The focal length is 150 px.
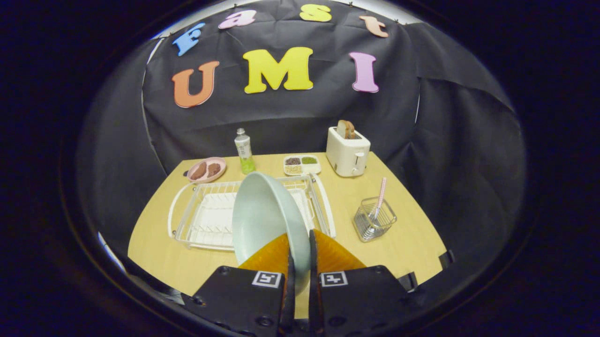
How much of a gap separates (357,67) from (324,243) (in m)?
0.89

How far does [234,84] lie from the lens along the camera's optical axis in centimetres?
56.5

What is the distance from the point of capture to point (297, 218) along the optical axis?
124 mm

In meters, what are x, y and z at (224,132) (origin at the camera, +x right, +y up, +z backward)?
(-0.433, 0.249, -0.716)

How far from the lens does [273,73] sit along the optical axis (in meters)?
0.57

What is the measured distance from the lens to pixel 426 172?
2.431 ft

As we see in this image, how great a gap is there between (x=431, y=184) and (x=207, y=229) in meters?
1.17

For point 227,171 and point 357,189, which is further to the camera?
point 227,171

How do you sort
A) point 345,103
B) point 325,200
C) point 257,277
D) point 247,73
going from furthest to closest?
point 345,103 > point 247,73 > point 325,200 > point 257,277

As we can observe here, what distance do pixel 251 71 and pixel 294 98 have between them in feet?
0.93

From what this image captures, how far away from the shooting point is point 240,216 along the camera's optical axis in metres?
0.24

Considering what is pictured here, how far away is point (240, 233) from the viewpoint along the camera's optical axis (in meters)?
0.23

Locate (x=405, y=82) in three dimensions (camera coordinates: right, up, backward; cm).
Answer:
(63.0, 64.4, -60.1)

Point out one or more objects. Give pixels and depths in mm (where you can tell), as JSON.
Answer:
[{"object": "wooden table", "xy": [403, 243], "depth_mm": 326}, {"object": "white wire dish rack", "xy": [197, 219]}, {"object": "bottle", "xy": [244, 150], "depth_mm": 561}, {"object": "small wire basket", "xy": [374, 219]}, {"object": "pink handle", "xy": [380, 196], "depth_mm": 354}, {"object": "pale green plate", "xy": [262, 215], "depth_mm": 218}]

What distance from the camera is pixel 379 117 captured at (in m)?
0.76

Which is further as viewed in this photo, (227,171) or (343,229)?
(227,171)

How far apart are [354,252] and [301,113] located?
0.72 metres

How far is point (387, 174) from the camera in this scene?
647mm
